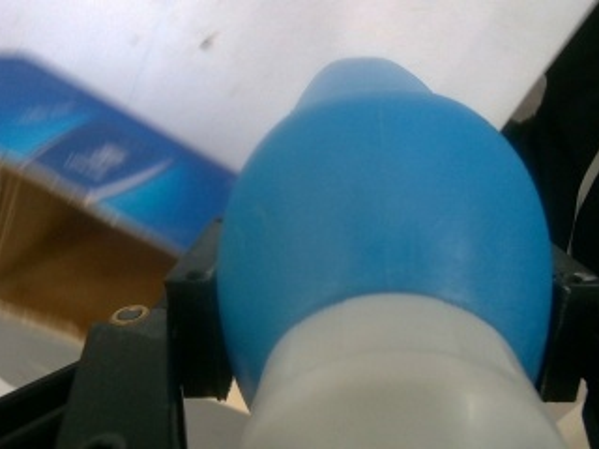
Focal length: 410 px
Question: Determine the additional camera distance of the spot at (100, 126) over the bottle seen at (386, 216). Report lengths in centimetres. Roughly is fine. Say it as you would aloud.
Answer: twenty-five centimetres

Question: Determine the additional camera distance of the spot at (49, 105) over the spot at (184, 335). Report lengths in centimetres. Roughly is fine. Say it as you would aloud.
Answer: twenty-two centimetres

Question: Determine the additional camera distance of the spot at (130, 242) over the spot at (77, 141). Report lengths in centimetres. Roughly is fine. Say it as you would aloud.
Answer: ten centimetres

Question: The spot at (77, 141) from the bottle seen at (386, 216), distance in centimetres? Roughly is fine. Say it as you would aloud.
Answer: twenty-seven centimetres

Question: What's the range from the camera to the spot at (255, 66) in centimetres? Roughly is fine. Say it as you would aloud.
Answer: thirty-four centimetres

Question: How far from the camera would you say the spot at (197, 120) is in centimetres? Roughly is fine. Say it as you would aloud.
Answer: thirty-six centimetres

